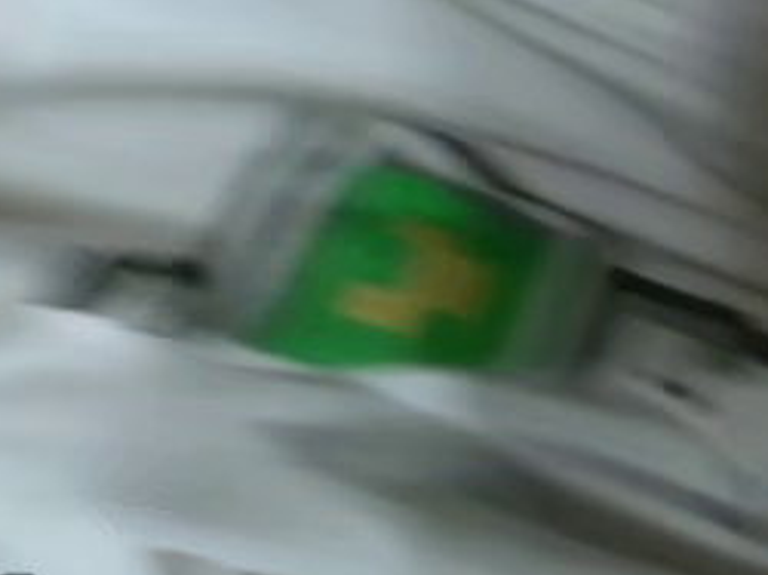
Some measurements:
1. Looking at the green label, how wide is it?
53 millimetres
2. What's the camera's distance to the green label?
224 millimetres
